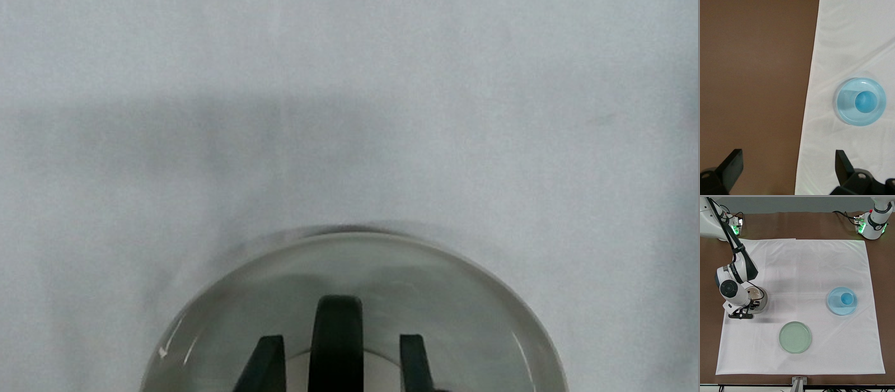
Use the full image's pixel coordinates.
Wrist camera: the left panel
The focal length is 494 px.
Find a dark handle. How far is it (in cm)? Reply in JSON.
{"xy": [336, 384], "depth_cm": 15.6}
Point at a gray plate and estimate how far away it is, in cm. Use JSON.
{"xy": [470, 306], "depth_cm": 21.5}
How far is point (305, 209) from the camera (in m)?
0.212
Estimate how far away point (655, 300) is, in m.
0.225
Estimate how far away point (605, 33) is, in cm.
20.1
